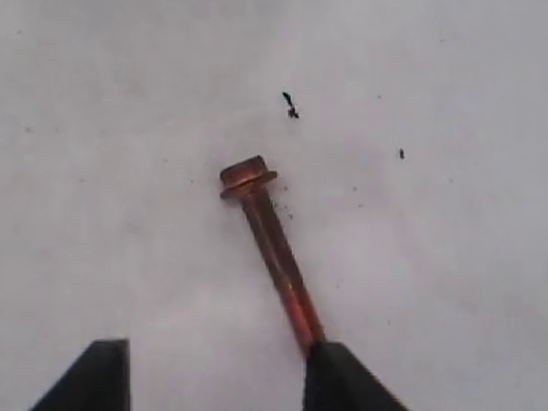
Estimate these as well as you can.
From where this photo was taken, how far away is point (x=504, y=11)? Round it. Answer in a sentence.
Point (x=504, y=11) sits 28 centimetres from the camera.
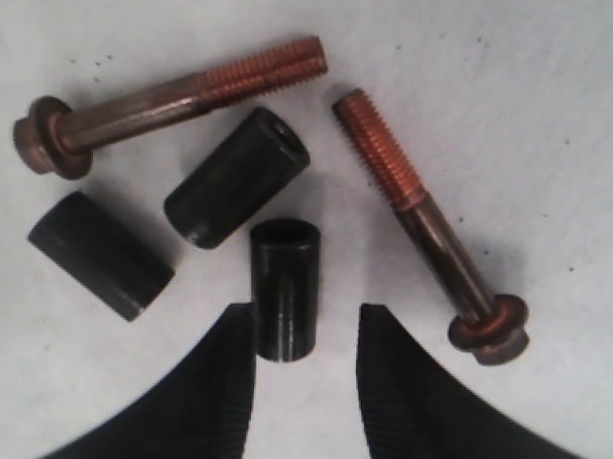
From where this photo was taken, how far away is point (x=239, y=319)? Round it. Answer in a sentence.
Point (x=239, y=319) sits 11 centimetres from the camera.
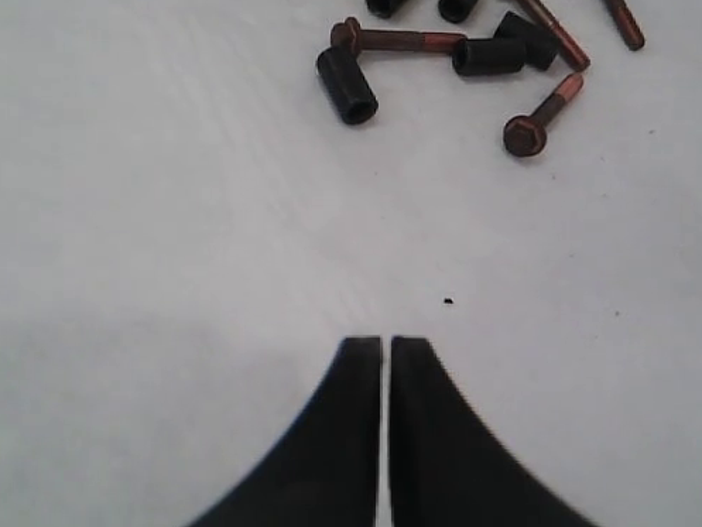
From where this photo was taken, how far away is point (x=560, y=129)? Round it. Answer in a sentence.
Point (x=560, y=129) sits 35 centimetres from the camera.
